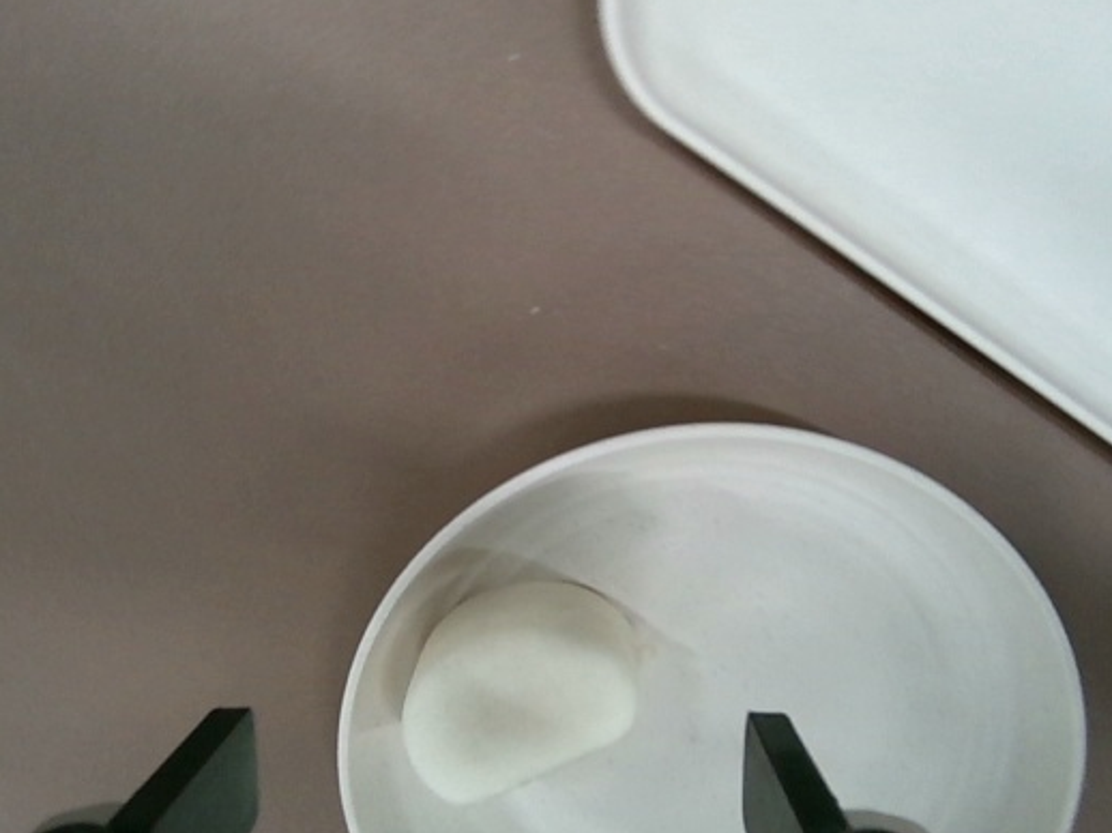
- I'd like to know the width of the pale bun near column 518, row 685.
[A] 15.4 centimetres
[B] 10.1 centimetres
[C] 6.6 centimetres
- [C] 6.6 centimetres
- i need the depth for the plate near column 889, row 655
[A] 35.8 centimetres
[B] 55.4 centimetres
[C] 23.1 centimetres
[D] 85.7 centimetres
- [C] 23.1 centimetres
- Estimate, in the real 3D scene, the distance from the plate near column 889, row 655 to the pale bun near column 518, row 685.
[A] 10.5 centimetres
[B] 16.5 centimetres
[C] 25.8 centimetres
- [A] 10.5 centimetres
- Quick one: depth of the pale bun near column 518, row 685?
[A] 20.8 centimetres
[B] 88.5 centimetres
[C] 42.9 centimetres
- [A] 20.8 centimetres
